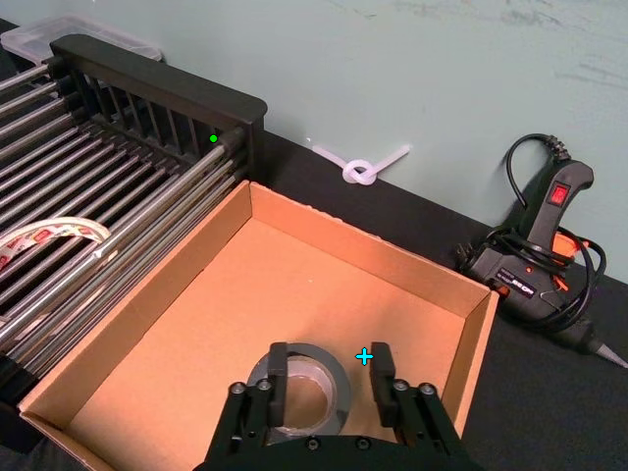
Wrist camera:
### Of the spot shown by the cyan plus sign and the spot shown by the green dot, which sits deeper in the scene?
the spot shown by the green dot

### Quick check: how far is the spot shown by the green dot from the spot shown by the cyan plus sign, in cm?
20.1cm

